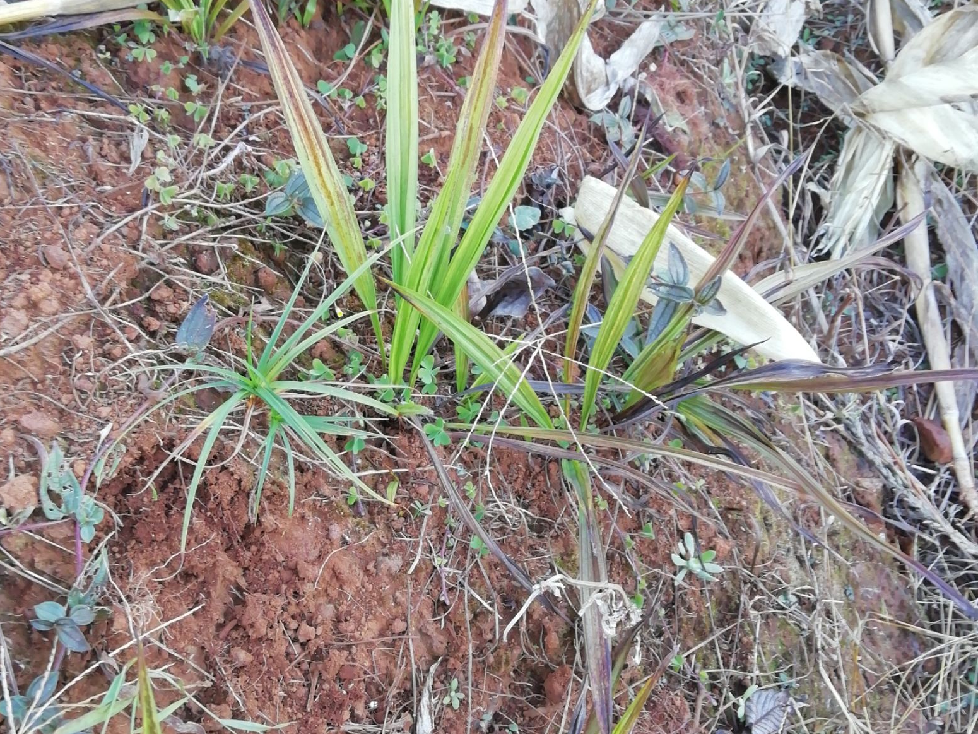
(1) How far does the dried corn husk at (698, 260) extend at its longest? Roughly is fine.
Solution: 17 cm
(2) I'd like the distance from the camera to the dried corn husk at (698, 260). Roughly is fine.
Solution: 62 cm
